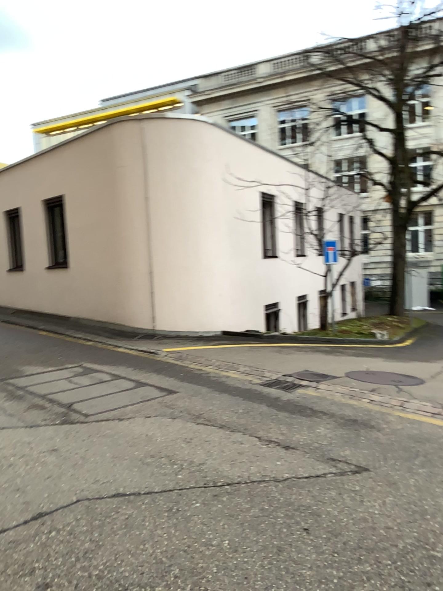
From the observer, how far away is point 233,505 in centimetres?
307

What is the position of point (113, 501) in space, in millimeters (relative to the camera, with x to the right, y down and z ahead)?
(-688, 1357, 3129)

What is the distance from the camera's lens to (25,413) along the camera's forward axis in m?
4.99

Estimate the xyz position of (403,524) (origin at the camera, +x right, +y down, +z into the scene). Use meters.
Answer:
(1.06, 1.36, 2.83)

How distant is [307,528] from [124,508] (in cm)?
112

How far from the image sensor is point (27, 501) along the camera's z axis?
10.3 feet

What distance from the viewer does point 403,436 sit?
4250mm

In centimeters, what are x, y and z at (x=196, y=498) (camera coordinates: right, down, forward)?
(-16, 136, 317)

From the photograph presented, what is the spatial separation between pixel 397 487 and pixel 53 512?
2.22 meters

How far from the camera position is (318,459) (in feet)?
12.4

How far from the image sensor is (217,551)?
102 inches

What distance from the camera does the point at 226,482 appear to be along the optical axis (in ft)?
11.2

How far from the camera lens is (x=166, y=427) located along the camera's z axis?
14.9ft

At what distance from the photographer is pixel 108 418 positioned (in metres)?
4.86
